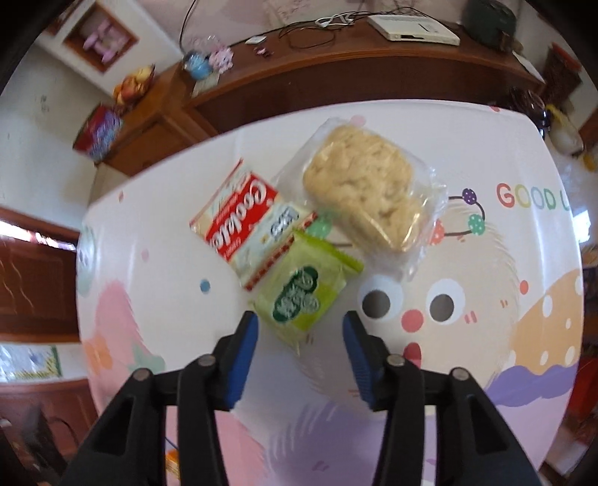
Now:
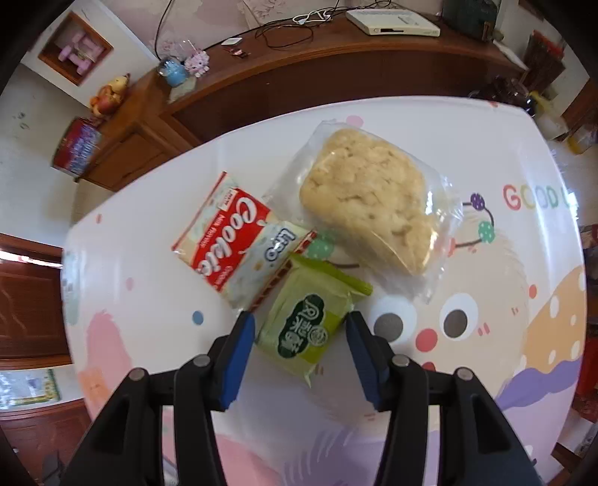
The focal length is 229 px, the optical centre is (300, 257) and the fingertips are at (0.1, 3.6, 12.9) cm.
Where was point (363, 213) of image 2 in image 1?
[354, 195]
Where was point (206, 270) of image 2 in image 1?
[219, 242]
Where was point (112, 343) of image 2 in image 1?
[122, 313]
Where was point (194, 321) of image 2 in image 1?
[201, 289]
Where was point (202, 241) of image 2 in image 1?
[217, 218]
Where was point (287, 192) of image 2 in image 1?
[292, 177]
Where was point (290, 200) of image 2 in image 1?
[294, 184]
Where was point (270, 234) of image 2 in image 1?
[276, 213]
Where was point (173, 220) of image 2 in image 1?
[192, 199]
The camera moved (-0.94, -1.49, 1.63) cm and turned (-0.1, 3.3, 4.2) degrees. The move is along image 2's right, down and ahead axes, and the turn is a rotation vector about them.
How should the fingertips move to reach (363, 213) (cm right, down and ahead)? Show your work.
Match in image 1: (354, 195)
Lens distortion: small
With the camera's turn undone = (354, 195) rotated by (0.1, -3.3, -4.2) degrees = (336, 192)
Shift in x = 336 - 363 = -27 px
Pixels from centre = 336 - 300 = 36 px
Depth = (focal length * move right - pixels from centre * move ahead) / shift = (229 * (-0.94) - 36 * 1.63) / (-27) = (-215.26 - 58.68) / (-27) = -273.94 / (-27) = 10.1 cm
Right of the camera = (x - centre x) * depth / focal length = (363 - 300) * 10.1 / 229 = 2.8 cm
Down from the camera = (y - centre y) * depth / focal length = (213 - 257) * 10.1 / 229 = -1.9 cm
Offset = (right, down, depth) - fingertips = (2.8, -1.9, 10.1) - (0.1, 3.6, 12.9) = (2.7, -5.5, -2.8) cm
Between the fingers? no
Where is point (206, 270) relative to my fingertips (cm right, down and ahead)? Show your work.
Match in image 1: (219, 242)
Lens distortion: small
With the camera's turn undone = (219, 242) rotated by (0.1, -3.3, -4.2) degrees = (203, 248)
Shift in y = 248 - 270 = -22 px
Pixels from centre = 248 - 257 = -9 px
Depth = (focal length * move down - pixels from centre * move ahead) / shift = (229 * (-1.49) - (-9) * 1.63) / (-22) = (-341.21 - (-14.67)) / (-22) = -326.54 / (-22) = 14.8 cm
Right of the camera: about -6.4 cm
Down from the camera: about 0.9 cm
Offset = (right, down, depth) - fingertips = (-6.4, 0.9, 14.8) - (0.1, 3.6, 12.9) = (-6.5, -2.7, 1.9) cm
Between the fingers? no
